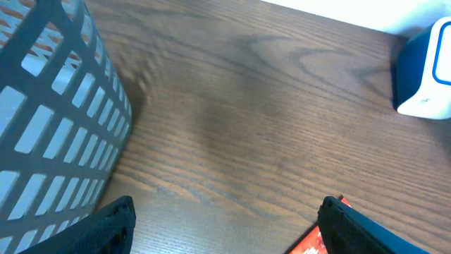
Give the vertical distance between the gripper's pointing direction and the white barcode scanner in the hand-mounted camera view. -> up by 1.3 cm
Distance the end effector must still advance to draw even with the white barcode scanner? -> 24.8 cm
